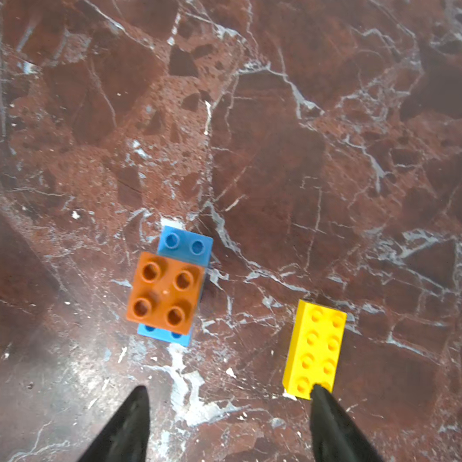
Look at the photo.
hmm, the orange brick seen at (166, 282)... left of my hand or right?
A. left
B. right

A. left

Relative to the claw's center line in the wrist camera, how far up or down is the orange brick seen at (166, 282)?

Up: 4 mm.

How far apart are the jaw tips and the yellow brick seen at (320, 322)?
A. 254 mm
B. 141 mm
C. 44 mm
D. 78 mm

B. 141 mm

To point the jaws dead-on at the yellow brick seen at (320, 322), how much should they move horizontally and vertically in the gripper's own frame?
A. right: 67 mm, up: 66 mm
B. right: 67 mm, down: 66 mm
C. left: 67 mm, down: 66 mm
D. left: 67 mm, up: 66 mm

B. right: 67 mm, down: 66 mm

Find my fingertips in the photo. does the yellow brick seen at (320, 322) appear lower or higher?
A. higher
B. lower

A. higher

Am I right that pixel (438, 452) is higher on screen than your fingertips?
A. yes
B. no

B. no

